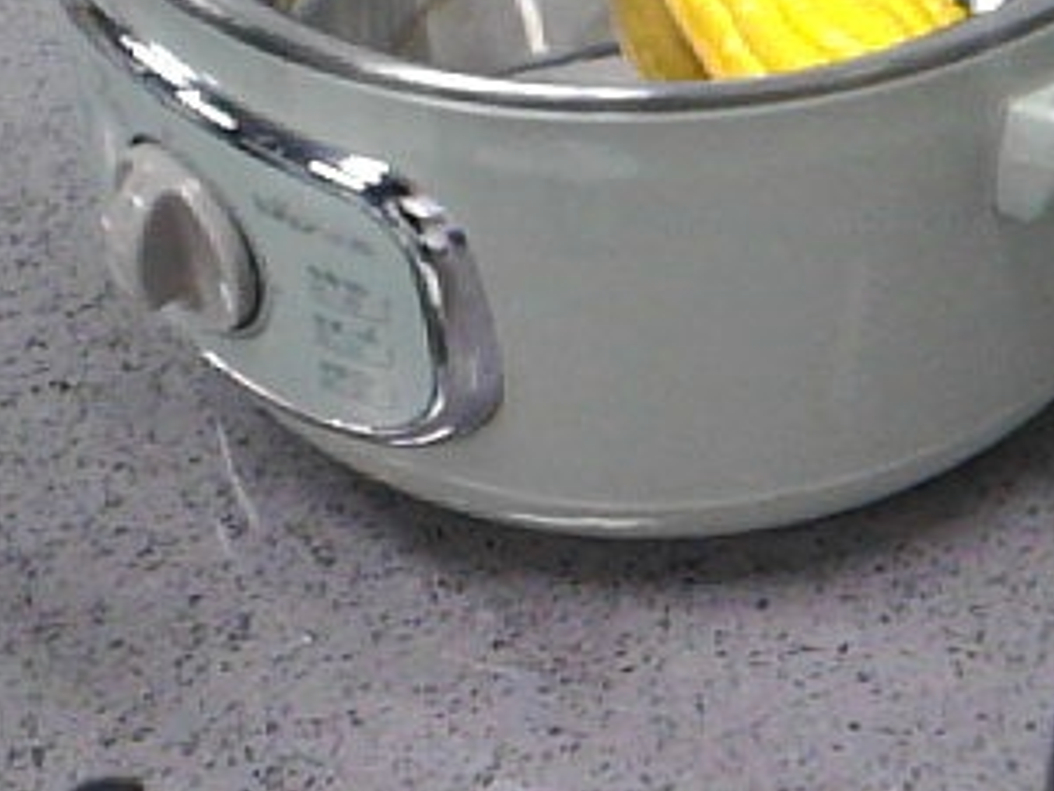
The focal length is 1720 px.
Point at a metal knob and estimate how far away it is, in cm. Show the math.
Position in the image: (180, 250)
Endpoints: (115, 190), (246, 321)
Size in the image = √((246 − 115)² + (321 − 190)²) = 185 px
Real size ≈ 3.4 cm
Depth = focal length × real size / size in the image = 1720 × 3.4 / 185 = 31.6 cm
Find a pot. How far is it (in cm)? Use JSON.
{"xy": [548, 285], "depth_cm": 29.7}
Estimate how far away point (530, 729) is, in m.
0.35
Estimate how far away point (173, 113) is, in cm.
31.1
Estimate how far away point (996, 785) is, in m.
0.34
